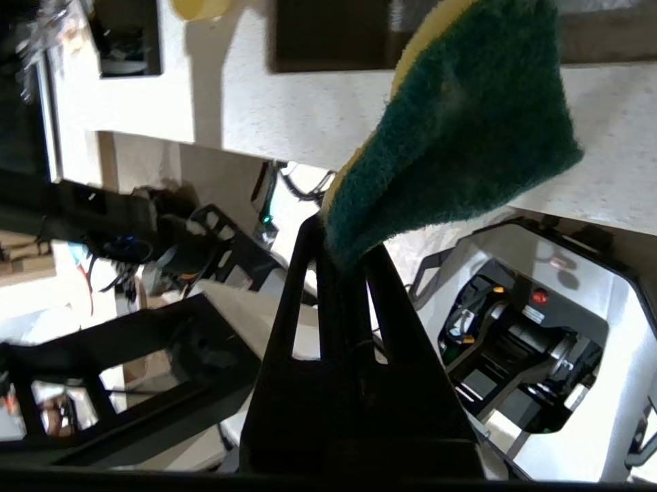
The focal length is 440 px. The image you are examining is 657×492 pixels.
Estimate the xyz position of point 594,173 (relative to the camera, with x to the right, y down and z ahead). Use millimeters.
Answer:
(174, -48, 302)

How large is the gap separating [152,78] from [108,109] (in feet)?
0.832

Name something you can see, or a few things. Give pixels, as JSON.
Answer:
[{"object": "sponge", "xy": [464, 129]}]

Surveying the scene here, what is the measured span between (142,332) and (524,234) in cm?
87.5

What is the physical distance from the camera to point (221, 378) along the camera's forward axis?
0.978ft

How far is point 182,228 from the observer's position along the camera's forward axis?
25.63 inches

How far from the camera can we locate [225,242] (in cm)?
68.6

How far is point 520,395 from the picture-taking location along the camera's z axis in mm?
1162

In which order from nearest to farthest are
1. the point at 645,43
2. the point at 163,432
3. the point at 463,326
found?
the point at 163,432
the point at 645,43
the point at 463,326

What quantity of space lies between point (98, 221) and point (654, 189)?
54.7cm

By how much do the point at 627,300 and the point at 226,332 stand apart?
82.6 cm

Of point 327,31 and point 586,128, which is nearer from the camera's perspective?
point 586,128

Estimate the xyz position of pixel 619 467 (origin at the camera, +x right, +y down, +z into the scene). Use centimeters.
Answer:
(58.3, 44.9, 92.4)

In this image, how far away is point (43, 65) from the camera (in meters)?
1.131

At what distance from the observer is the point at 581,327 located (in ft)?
3.024

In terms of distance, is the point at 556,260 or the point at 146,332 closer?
the point at 146,332

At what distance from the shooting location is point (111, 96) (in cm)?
90.5

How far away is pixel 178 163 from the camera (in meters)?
2.537
